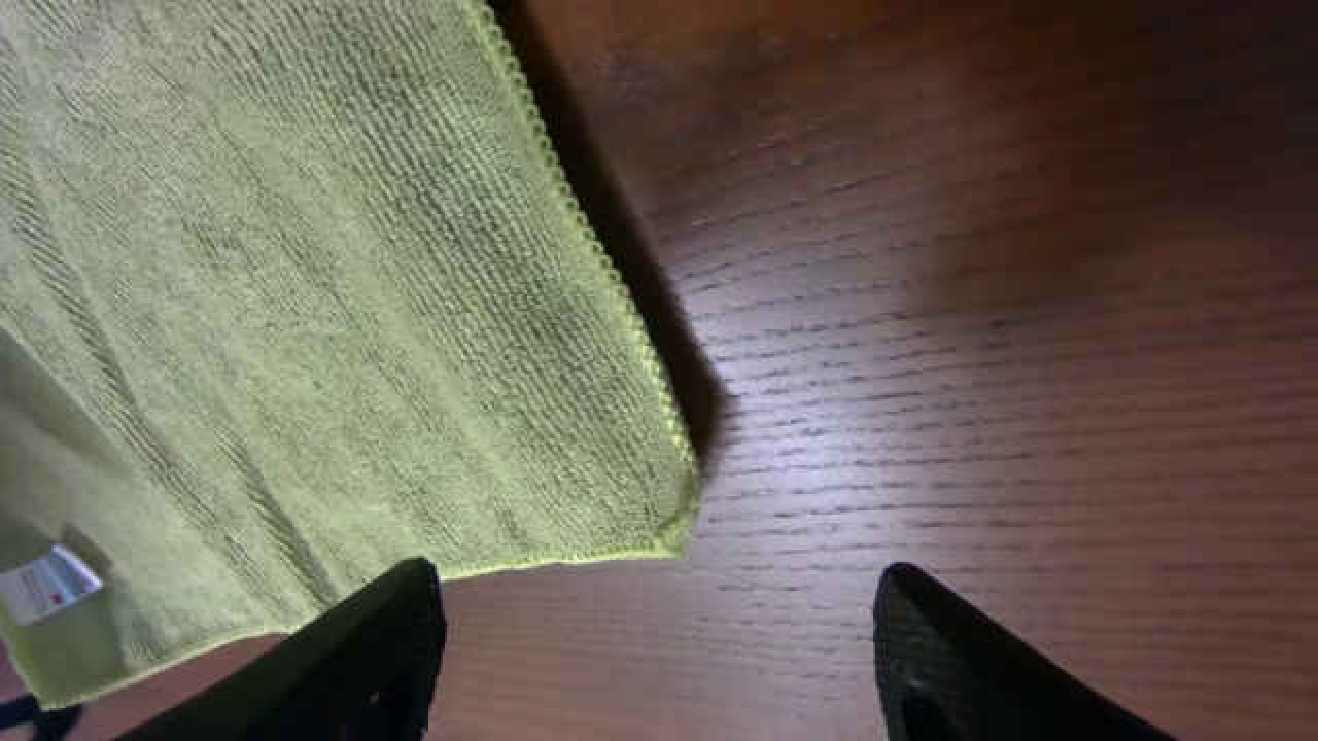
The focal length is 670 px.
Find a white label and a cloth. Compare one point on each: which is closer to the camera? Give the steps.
White label: at (44, 587), depth ≈ 24.7 cm
Cloth: at (336, 381), depth ≈ 16.3 cm
Compare the depths: 16.3 < 24.7
Answer: cloth
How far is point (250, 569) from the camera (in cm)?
21.0
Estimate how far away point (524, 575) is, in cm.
17.8
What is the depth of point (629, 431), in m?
0.140
